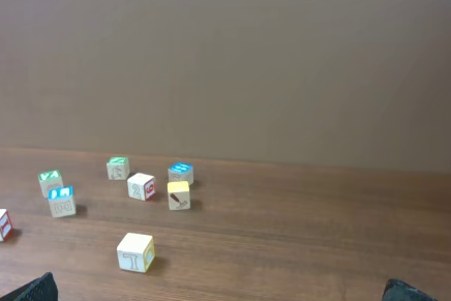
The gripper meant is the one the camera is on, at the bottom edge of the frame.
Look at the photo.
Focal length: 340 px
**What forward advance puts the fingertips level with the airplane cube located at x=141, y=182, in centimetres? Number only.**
37.5

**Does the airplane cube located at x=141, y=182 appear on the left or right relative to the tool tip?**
left

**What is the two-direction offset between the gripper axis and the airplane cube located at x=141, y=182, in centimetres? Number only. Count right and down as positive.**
[-11.9, 15.1]

